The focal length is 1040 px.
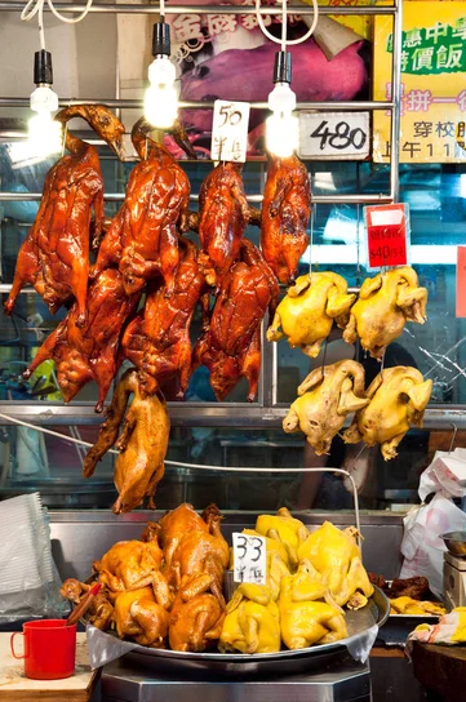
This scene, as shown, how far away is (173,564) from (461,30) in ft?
9.82

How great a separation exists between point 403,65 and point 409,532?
7.20 feet

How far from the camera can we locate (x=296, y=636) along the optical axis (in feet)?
10.0

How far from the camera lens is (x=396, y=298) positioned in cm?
329

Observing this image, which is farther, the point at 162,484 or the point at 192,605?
the point at 162,484

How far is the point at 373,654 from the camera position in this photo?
3916 mm

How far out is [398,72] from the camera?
367 centimetres

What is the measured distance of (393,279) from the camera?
10.9 feet

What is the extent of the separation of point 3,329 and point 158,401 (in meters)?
2.10

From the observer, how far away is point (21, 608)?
432cm

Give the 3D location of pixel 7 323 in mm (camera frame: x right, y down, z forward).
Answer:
(-1170, -144, 5395)

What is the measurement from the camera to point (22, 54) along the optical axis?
510 cm

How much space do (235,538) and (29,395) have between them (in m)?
2.32

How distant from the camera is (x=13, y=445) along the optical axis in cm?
529

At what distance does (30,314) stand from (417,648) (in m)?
2.69

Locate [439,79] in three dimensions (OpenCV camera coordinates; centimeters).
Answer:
(99, -130, 498)

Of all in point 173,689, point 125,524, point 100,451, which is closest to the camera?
point 173,689

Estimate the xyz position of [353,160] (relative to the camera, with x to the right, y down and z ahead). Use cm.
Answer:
(59, -93, 508)

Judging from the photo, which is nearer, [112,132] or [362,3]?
[112,132]

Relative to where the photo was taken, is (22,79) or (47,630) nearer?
(47,630)

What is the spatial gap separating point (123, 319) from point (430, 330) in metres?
2.40

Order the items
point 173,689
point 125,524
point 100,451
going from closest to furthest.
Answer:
point 173,689 → point 100,451 → point 125,524

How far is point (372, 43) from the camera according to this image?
497 cm
